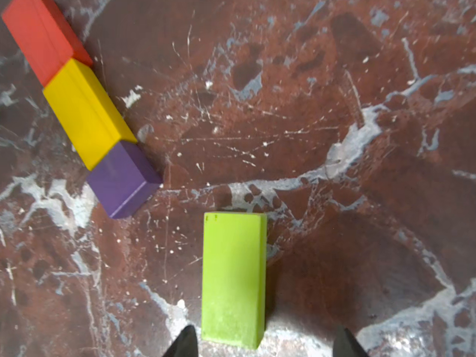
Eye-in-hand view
What is the two-direction offset between the gripper axis and the yellow block at pixel column 85, row 110?
10.5 cm to the left and 6.2 cm up
What is the full left/right, up/down, forward/back move of the jaws toward the purple block at pixel column 122, row 180?
7.9 cm to the left, 3.1 cm up and 6.5 cm forward
The red block at pixel column 35, row 21: how far in front of the fingers, along the direction the hand points?
12.1 cm
Horizontal and vertical move so the jaws point at the red block at pixel column 35, row 21?
14.4 cm to the left and 10.7 cm up
Forward gap along the tool axis between gripper tips and the yellow block at pixel column 85, row 110?
8.8 cm
